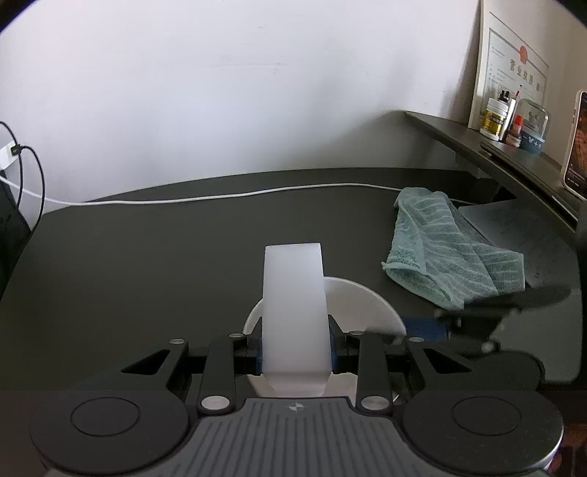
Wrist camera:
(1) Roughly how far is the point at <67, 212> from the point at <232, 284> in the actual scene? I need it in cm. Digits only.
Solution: 36.4
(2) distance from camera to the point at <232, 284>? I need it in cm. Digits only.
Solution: 27.6
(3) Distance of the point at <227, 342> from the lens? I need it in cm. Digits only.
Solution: 9.6
